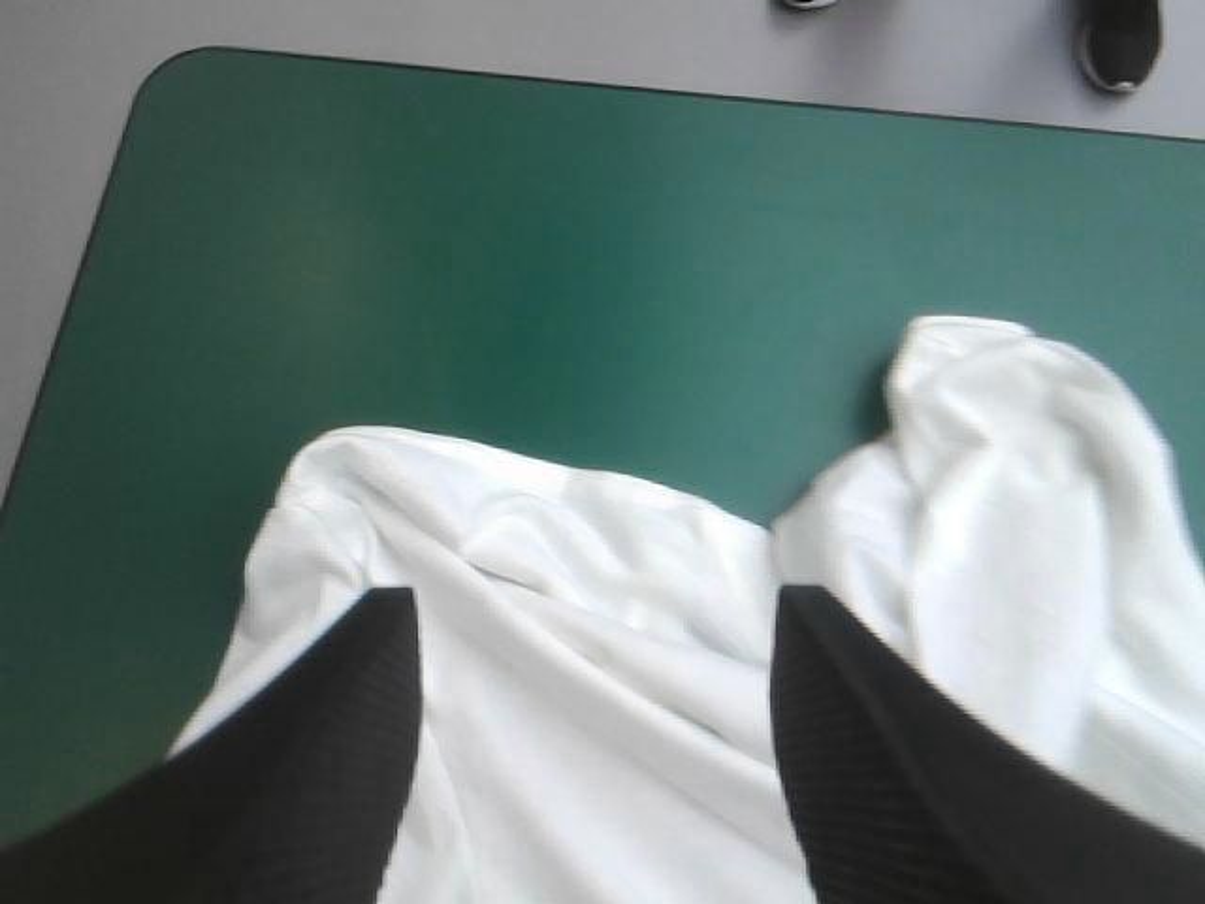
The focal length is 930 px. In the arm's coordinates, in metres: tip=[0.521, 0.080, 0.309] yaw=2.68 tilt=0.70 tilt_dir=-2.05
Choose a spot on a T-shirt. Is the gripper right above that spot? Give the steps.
T-shirt: at (622, 641)
Going straight down, the gripper lands at: (597, 699)
Gap right in the image ≈ 0.009 m
Gap up in the image ≈ 0.019 m
Image right, in the arm's axes = (cos(yaw), sin(yaw)) = (cos(2.68), sin(2.68)) = (-0.895, 0.445)
Image up, in the arm's axes = (-sin(yaw), cos(yaw)) = (-0.445, -0.895)
Move = gap right * image right + gap up * image up = 0.009 * (-0.895, 0.445) + 0.019 * (-0.445, -0.895) = (-0.017, -0.013) m
New position = tip + move = (0.521, 0.080) + (-0.017, -0.013) = (0.504, 0.067) m
Distance to move = sqrt((-0.017)^2 + (-0.013)^2) = 0.021 m
Lined up (within 0.02 m)? 0.021 >= 0.02, so no
